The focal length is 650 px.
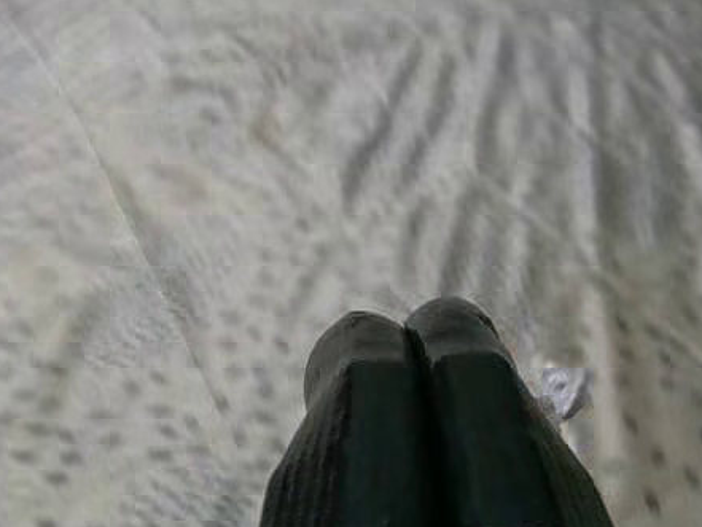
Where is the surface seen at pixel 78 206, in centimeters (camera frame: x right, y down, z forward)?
(-14.7, -3.0, 35.5)

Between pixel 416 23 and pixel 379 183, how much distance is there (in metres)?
0.243

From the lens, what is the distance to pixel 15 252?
0.325 metres

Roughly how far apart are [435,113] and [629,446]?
262 mm

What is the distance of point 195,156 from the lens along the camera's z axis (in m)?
0.394

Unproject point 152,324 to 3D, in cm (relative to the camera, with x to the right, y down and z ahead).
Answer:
(-8.8, 2.7, 28.8)

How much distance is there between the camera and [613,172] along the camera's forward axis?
0.387 m

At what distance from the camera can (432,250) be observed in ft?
1.076

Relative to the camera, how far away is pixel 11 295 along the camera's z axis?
0.302 m

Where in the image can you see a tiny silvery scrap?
(562, 389)

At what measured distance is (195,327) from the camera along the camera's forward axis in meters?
0.287

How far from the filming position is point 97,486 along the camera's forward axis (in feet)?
0.751

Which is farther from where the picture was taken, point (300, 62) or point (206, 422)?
point (300, 62)

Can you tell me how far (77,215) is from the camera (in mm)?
349

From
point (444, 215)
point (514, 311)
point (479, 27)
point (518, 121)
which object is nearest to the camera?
point (514, 311)

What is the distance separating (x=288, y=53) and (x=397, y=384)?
18.67 inches

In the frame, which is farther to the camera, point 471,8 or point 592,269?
point 471,8

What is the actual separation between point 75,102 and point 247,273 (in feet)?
0.719
